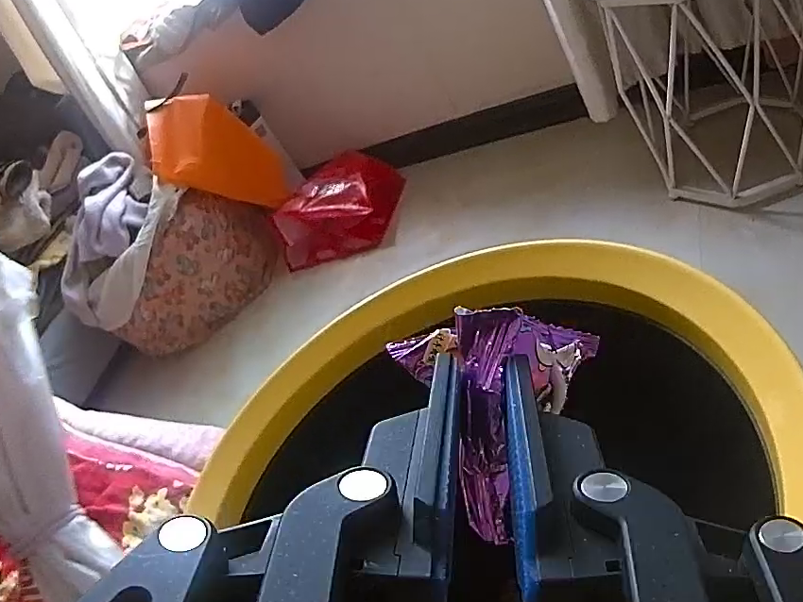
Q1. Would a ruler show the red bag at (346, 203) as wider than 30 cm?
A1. Yes.

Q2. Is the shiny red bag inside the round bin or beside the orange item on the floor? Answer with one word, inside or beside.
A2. Beside

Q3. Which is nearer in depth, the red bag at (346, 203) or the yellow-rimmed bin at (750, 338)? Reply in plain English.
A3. Of the red bag at (346, 203) and the yellow-rimmed bin at (750, 338), the one in front from the camera's view is the yellow-rimmed bin.

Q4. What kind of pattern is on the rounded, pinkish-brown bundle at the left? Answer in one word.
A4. Floral

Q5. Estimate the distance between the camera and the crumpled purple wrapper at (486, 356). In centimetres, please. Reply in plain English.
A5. In camera coordinates, the crumpled purple wrapper at (486, 356) has a depth of 12.5 cm.

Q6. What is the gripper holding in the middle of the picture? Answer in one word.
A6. Wrapper

